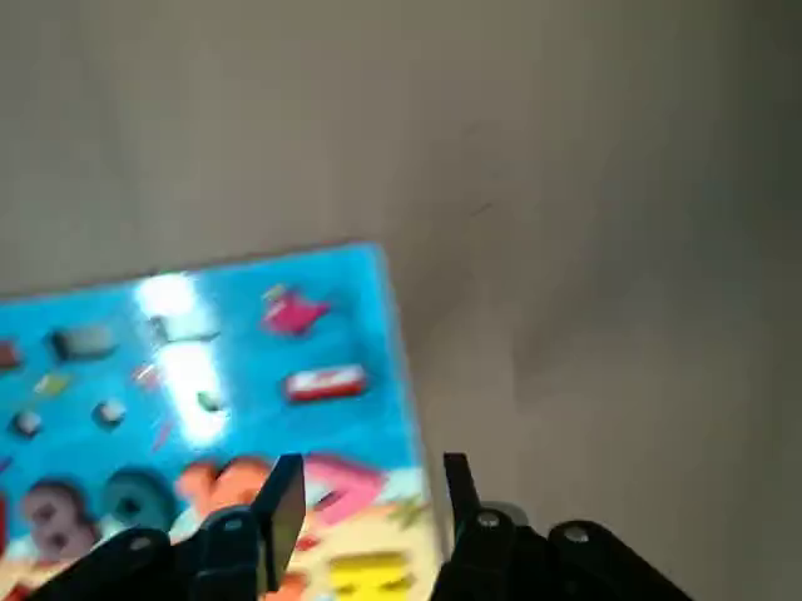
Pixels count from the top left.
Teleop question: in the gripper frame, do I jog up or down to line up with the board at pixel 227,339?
up

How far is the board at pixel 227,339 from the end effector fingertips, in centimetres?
7.9 centimetres

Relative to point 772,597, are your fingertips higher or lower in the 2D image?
higher

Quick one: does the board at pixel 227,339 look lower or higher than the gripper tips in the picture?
higher

